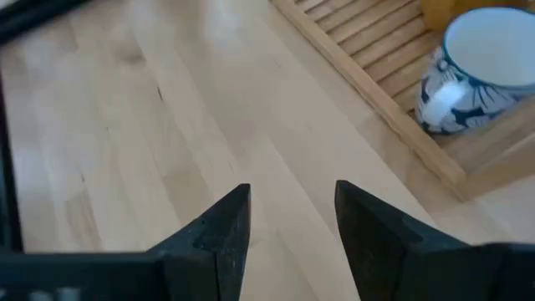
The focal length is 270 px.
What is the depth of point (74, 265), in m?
0.034
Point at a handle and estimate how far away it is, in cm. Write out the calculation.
Pixel: (454, 90)
Edge pixels: (434, 92), (451, 107)
Span in the image = sqrt((451 - 434)^2 + (107 - 92)^2) = 23 px
True span: about 2.0 cm
Distance = focal length * true span / span in the image = 270 * 2.0 / 23 = 23.5 cm
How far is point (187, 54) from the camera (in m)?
0.429
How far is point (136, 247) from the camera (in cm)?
31.8
